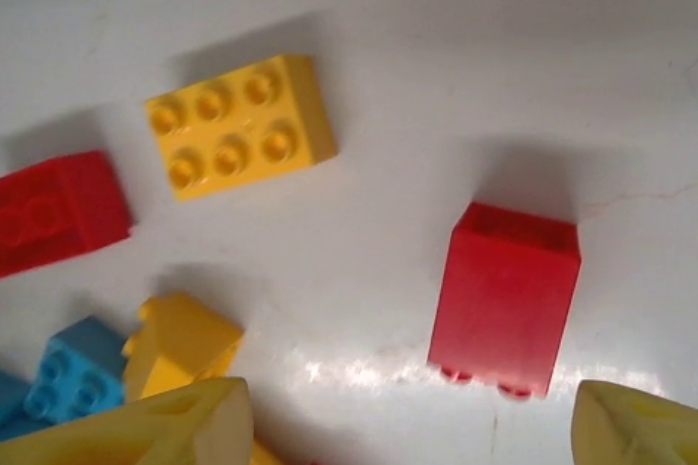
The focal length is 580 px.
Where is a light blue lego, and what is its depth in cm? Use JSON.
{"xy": [77, 384], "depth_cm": 19.9}
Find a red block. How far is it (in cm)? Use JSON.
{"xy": [514, 263], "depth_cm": 14.1}
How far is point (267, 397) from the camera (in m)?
0.206
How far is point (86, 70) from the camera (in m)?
0.195
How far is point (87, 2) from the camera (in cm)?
18.9
